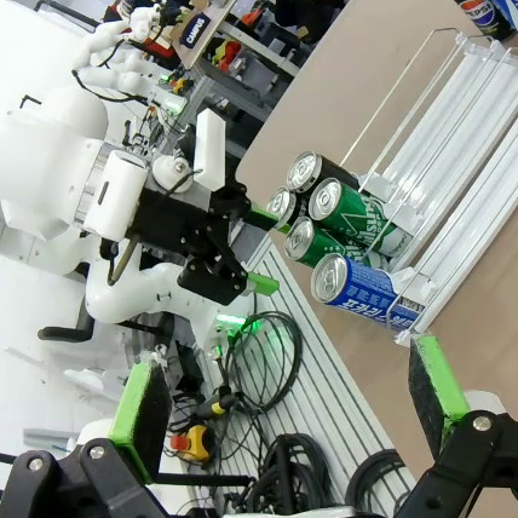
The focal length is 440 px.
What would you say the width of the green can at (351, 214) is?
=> 0.051 m
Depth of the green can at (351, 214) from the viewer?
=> 0.483 m
